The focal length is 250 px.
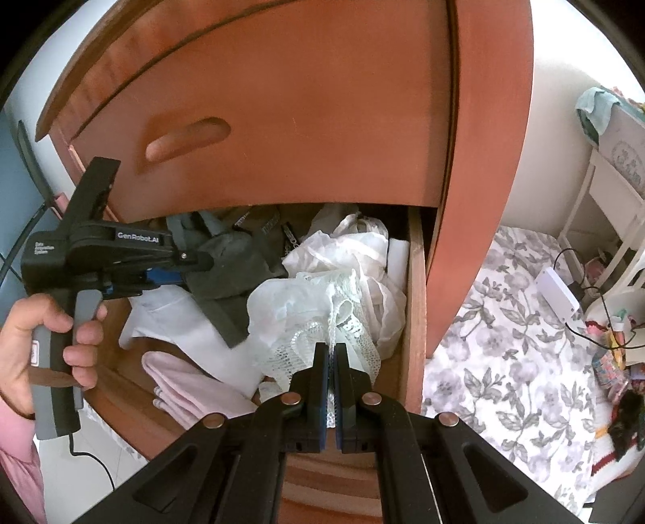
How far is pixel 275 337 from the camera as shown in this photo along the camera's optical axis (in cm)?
14.9

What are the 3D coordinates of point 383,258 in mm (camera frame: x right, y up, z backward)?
(49, 21, -206)

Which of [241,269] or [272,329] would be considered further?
[241,269]

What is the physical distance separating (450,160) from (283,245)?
0.688ft

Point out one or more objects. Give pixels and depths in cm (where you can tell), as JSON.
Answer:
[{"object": "pink cloth", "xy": [186, 387], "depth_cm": 14.3}, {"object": "cable", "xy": [586, 337]}, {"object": "open wooden drawer", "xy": [415, 302], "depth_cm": 16.2}, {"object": "grey garment", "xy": [229, 262], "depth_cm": 23.8}]

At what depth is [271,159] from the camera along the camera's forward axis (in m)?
0.16

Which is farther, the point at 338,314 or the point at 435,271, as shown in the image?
the point at 435,271

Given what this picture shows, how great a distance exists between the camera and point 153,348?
23.7cm

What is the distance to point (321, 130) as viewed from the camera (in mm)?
133

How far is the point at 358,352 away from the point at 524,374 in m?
0.36

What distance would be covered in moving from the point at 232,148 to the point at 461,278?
218 mm

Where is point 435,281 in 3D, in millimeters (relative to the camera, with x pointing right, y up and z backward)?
(99, 3, -212)

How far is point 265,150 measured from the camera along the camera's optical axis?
0.495 ft

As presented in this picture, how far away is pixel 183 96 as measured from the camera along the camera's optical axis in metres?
0.11

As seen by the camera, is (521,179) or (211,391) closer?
(211,391)

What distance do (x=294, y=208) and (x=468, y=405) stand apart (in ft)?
1.26

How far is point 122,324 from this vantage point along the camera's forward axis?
0.818 ft

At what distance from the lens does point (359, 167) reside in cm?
15.0
